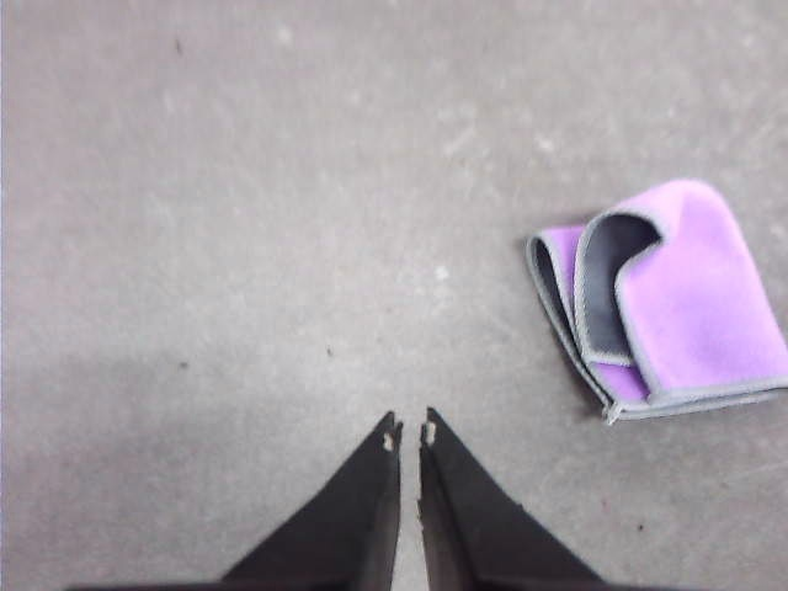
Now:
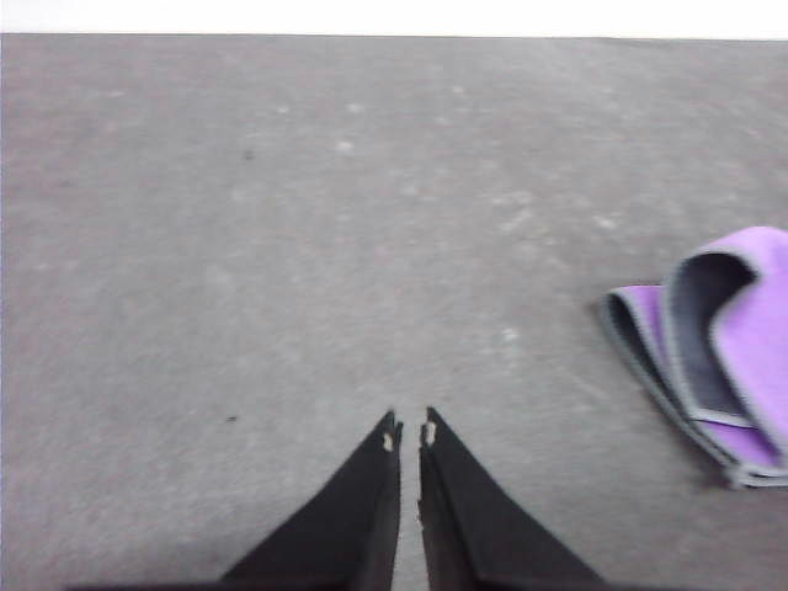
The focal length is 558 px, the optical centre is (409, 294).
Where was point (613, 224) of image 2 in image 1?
[553, 146]
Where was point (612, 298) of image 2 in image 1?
[537, 241]
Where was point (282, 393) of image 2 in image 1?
[229, 337]
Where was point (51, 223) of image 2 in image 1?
out of view
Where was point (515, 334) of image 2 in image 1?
[446, 272]
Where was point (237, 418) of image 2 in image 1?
[187, 364]
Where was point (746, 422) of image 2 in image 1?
[630, 362]
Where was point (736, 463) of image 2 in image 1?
[613, 402]
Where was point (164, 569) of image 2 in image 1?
[137, 501]
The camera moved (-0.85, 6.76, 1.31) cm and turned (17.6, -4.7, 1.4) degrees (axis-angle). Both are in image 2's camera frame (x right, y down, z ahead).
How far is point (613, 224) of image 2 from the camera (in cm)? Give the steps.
Same point in image 1: (553, 146)
Lens distortion: small
Without the rotation = (553, 146) rotated by (-17.6, 4.7, -1.4) degrees = (596, 315)
Parallax in y = 315 - 224 = 91 px
Pixels from centre = 315 - 294 = 21 px
Depth = (focal length · move down - pixels from centre · move ahead) / parallax = (558 · 6.76 - 21 · 1.31) / 91 = (3772.08 - 27.51) / 91 = 3744.57 / 91 = 41.1 cm
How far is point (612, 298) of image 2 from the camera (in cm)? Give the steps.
Same point in image 1: (537, 241)
Lens distortion: small
Without the rotation = (537, 241) rotated by (-17.6, 4.7, -1.4) degrees = (590, 411)
Parallax in y = 411 - 298 = 113 px
Pixels from centre = 411 - 294 = 117 px
Depth = (focal length · move down - pixels from centre · move ahead) / parallax = (558 · 6.76 - 117 · 1.31) / 113 = (3772.08 - 153.27) / 113 = 3618.81 / 113 = 32.0 cm
